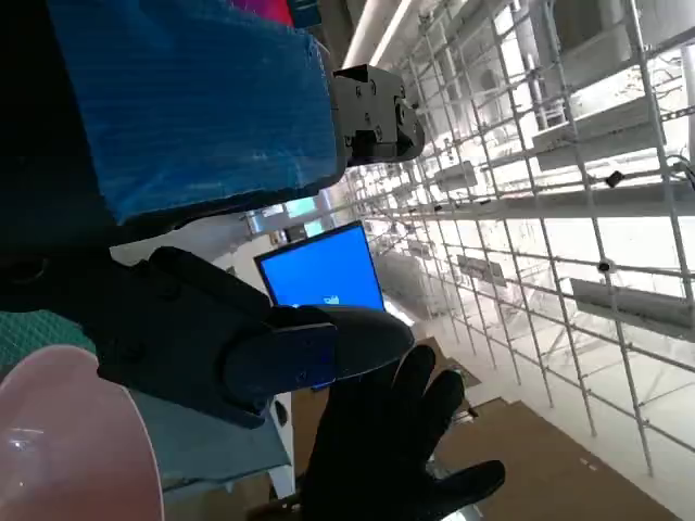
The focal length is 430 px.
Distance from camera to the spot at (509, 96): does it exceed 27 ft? No.
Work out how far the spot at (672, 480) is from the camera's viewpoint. 9.2 ft.
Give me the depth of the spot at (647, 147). 8.1 ft.
